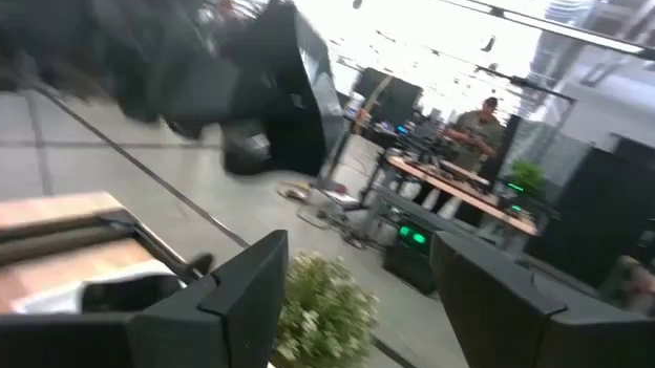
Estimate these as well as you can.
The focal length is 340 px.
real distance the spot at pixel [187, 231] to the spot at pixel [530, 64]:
3.85 m.
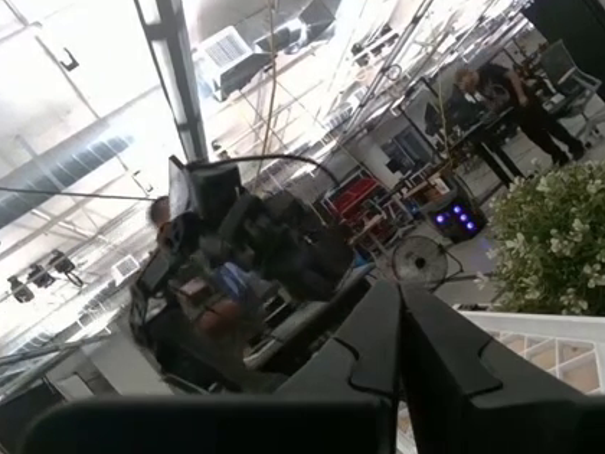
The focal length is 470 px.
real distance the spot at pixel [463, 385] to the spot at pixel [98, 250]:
4.29 m.
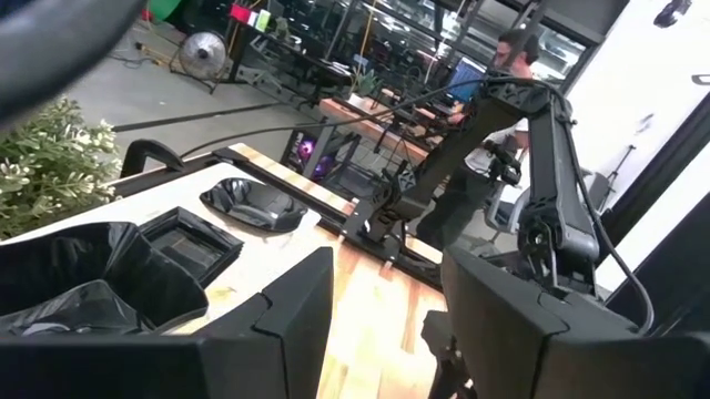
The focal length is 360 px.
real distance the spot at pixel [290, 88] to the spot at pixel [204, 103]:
1.20 m.
